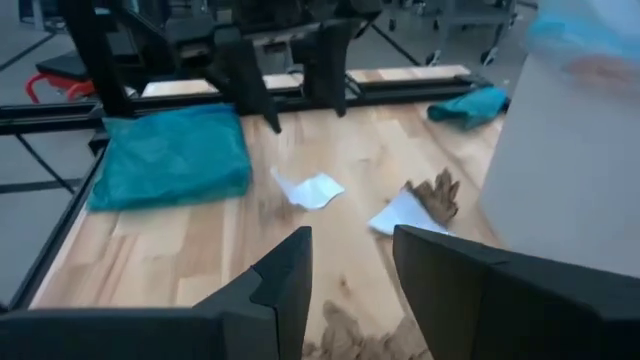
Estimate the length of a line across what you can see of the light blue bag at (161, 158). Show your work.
Real span ≈ 19.7 cm
Edge pixels: (103, 167), (246, 147)
Span in the image = √((246 - 103)² + (167 - 147)²) = 144 px
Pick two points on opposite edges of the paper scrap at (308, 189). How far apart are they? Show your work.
Real span ≈ 8.4 cm
Edge pixels: (280, 187), (340, 193)
Span in the image = √((340 - 280)² + (193 - 187)²) = 60 px
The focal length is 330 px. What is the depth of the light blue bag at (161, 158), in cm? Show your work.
Distance = focal length × real span / span in the image = 330 × 19.7 / 144 = 45.1 cm
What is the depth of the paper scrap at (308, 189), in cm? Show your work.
Distance = focal length × real span / span in the image = 330 × 8.4 / 60 = 46.2 cm
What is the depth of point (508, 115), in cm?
35.5
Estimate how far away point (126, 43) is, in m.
2.26
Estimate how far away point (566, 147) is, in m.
0.28
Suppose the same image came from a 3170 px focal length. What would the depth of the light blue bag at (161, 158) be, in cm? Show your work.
Distance = focal length × real span / span in the image = 3170 × 19.7 / 144 = 433.7 cm
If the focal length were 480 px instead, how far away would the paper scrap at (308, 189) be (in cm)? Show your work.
Distance = focal length × real span / span in the image = 480 × 8.4 / 60 = 67.2 cm
